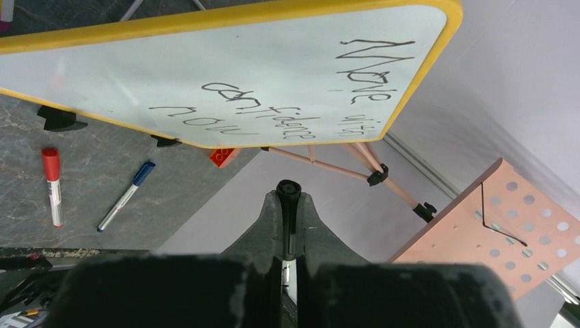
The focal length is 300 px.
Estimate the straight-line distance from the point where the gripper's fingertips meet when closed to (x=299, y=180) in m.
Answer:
0.713

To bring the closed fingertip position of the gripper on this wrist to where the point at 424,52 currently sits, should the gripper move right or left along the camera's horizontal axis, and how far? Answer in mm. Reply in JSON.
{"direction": "right", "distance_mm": 70}

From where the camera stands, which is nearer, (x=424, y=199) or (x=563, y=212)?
(x=563, y=212)

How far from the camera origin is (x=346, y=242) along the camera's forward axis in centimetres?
82.2

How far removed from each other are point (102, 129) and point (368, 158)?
54.4cm

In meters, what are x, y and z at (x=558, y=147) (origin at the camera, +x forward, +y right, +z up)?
(0.562, 0.505, 0.035)

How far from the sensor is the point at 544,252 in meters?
0.626

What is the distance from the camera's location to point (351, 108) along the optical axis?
0.265 m

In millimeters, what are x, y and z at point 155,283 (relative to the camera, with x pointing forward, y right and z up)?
(33, -16, -13)

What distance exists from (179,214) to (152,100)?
53.4 centimetres

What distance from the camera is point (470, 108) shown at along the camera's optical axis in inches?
25.07

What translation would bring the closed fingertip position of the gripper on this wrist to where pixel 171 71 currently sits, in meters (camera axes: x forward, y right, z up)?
(0.024, -0.070, 0.074)

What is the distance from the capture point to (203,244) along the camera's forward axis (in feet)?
2.649

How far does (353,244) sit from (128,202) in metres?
0.576

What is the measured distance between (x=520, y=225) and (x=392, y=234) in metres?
0.301

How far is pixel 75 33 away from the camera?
133 mm

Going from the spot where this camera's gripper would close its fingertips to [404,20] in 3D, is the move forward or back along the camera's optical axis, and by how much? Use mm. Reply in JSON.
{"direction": "back", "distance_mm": 26}

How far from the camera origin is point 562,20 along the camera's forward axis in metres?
0.417

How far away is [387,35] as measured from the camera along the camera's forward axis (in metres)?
0.137

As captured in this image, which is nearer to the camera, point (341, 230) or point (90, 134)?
point (90, 134)

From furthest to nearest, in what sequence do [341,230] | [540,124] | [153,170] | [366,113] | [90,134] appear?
[341,230] → [540,124] → [153,170] → [90,134] → [366,113]

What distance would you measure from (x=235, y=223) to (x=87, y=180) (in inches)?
19.42

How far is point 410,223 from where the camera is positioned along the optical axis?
0.839 metres

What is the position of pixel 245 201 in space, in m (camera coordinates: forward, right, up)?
(0.841, -0.139, -0.101)

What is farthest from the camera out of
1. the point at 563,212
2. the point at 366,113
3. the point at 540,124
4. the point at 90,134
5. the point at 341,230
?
the point at 341,230

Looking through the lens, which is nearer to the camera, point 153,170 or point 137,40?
point 137,40

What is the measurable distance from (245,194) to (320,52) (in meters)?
0.724
